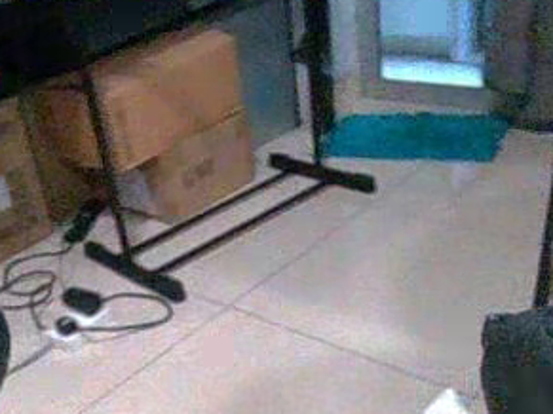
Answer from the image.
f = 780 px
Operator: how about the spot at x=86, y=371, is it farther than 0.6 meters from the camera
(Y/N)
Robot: Y
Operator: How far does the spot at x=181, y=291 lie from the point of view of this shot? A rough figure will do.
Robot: 1.6 meters
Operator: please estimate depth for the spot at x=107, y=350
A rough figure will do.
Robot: 1.5 meters
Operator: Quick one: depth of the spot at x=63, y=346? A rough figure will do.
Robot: 1.5 meters
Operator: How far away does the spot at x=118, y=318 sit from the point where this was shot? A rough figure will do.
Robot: 1.6 meters
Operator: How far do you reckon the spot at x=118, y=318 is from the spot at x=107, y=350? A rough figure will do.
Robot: 0.1 meters
